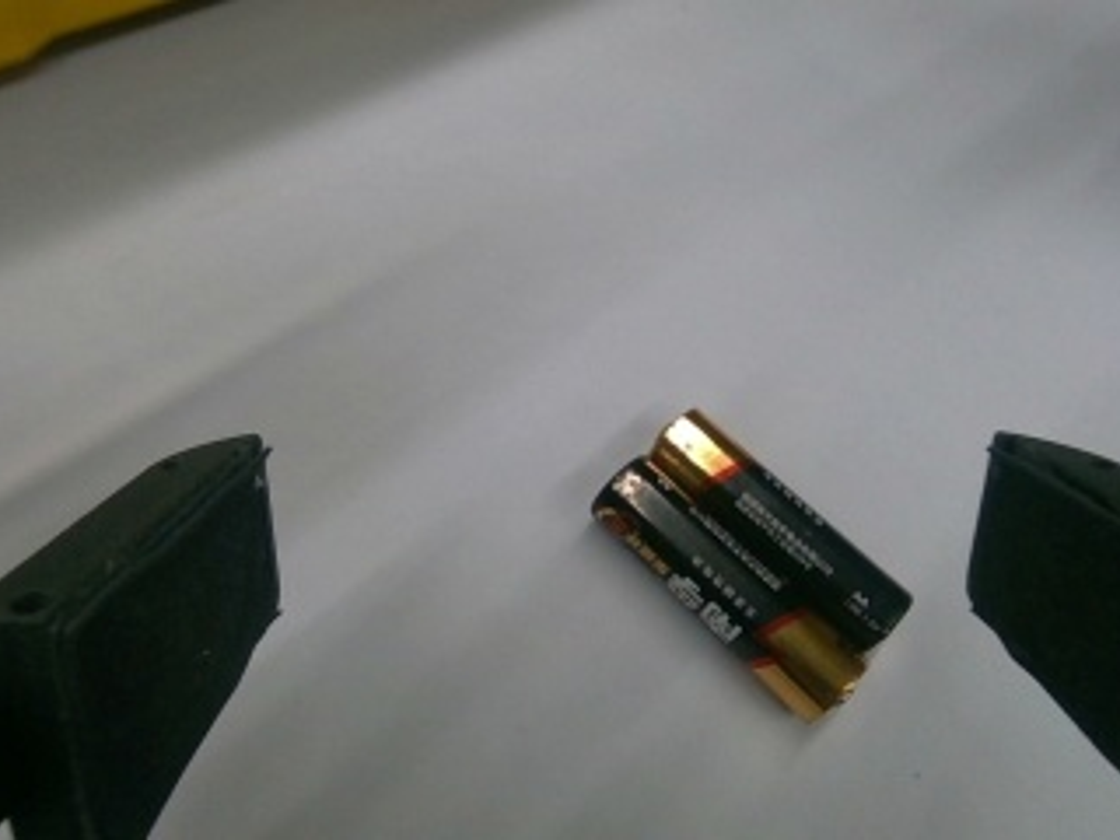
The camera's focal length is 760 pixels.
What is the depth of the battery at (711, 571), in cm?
12.2
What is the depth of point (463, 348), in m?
0.15
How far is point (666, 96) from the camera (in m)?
0.20
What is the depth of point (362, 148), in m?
0.18
